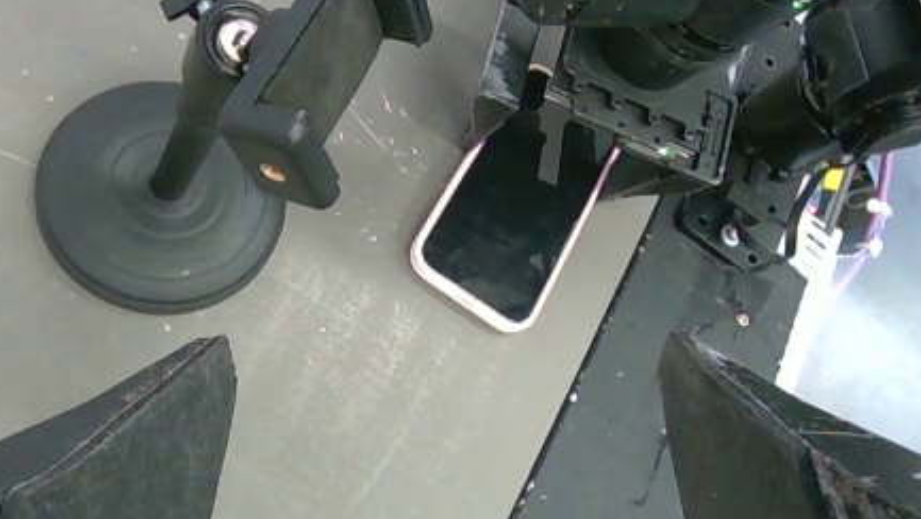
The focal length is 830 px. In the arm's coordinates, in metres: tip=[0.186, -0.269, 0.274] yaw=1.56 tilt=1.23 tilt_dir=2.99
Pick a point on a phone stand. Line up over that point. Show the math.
Phone stand: pixel (164, 183)
Where the gripper would land: (248, 466)
Offset right in the picture ≈ -0.050 m
Offset up in the picture ≈ 0.114 m
Picture right, in the arm's axes = (cos(yaw), sin(yaw)) = (cos(1.56), sin(1.56)) = (0.011, 1.000)
Picture up, in the arm's axes = (-sin(yaw), cos(yaw)) = (-1.000, 0.011)
Move = offset right · picture right + offset up · picture up = -0.050 · (0.011, 1.000) + 0.114 · (-1.000, 0.011) = (-0.115, -0.049) m
Goal = tip + move = (0.186, -0.269) + (-0.115, -0.049) = (0.071, -0.318) m
Distance to move = √((-0.115)² + (-0.049)²) = 0.125 m
Lined up to begin with (within 0.02 m)? 0.125 ≥ 0.02, so no
